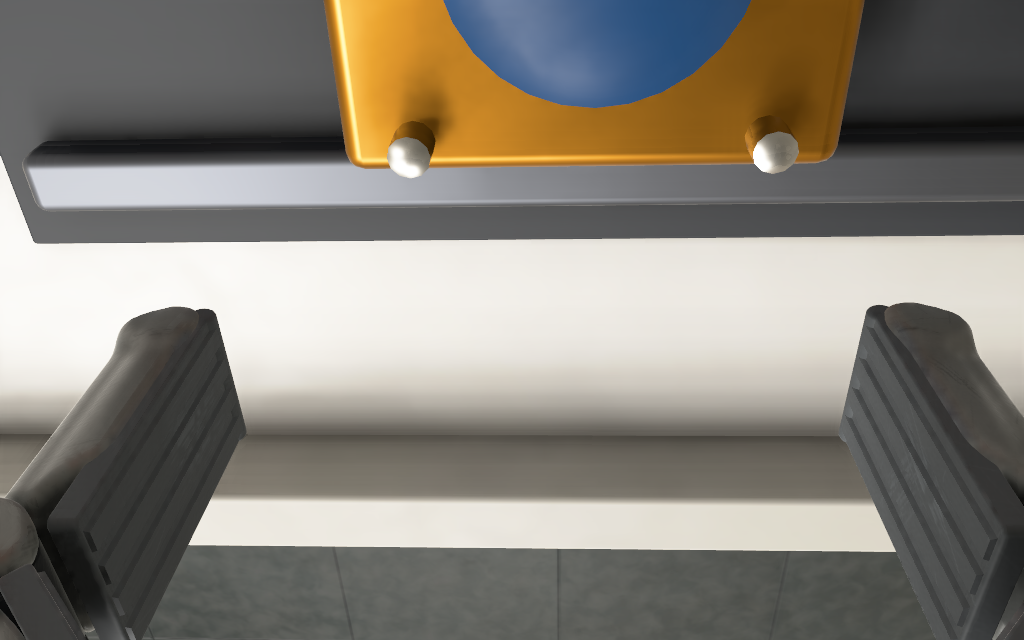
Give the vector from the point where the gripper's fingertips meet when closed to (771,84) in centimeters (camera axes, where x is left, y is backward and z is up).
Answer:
(-4.3, -2.0, 5.0)

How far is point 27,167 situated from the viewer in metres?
0.191

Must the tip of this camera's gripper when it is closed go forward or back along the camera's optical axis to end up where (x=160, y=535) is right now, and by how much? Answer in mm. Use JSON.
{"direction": "back", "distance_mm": 23}

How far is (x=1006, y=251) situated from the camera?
20.8cm

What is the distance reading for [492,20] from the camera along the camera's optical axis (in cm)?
12.7

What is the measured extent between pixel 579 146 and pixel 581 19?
40 mm

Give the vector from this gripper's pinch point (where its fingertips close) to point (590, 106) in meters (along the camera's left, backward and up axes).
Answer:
(-0.009, -0.001, 0.041)

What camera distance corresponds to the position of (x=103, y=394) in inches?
4.47

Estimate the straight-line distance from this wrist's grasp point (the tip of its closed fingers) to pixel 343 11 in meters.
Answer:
0.072

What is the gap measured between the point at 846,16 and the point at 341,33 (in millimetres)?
88

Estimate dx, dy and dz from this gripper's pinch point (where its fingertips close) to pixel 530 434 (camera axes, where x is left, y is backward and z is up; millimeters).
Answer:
(-1, -111, -25)

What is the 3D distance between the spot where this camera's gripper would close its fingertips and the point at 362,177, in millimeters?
75

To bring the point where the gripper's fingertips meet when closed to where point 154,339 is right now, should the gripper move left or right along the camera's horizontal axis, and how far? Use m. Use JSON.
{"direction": "left", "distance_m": 0.054}

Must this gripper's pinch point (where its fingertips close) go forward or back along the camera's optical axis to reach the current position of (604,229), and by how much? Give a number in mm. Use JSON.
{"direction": "forward", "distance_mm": 69}

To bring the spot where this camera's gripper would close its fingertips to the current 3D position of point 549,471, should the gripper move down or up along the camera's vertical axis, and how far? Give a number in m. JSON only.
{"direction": "down", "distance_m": 0.033}

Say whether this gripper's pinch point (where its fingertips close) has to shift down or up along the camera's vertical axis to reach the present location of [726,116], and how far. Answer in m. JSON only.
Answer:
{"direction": "up", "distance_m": 0.045}

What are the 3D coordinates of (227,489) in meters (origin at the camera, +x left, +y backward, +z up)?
(0.076, -0.233, -0.045)

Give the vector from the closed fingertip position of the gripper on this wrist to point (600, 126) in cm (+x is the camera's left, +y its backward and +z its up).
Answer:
(-1.3, -2.5, 4.4)

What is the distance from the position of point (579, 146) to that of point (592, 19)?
0.131 ft

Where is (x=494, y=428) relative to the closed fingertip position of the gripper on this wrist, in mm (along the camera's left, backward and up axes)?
(9, -110, -23)
